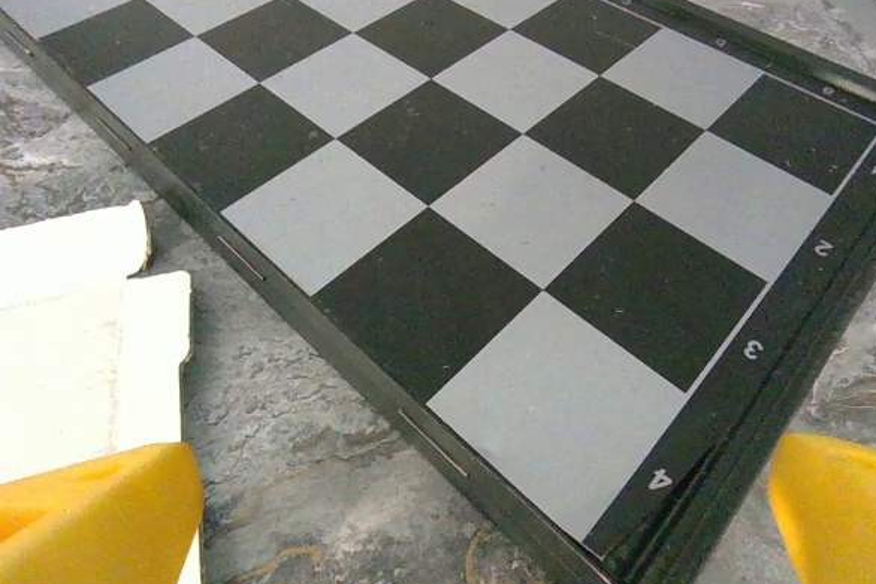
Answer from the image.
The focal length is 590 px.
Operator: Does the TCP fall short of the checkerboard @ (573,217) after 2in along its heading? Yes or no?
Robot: yes
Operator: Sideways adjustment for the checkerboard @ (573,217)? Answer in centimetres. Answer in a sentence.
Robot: The horizontal offset in the image from the tool tip to the checkerboard @ (573,217) is 2.4cm to the right.
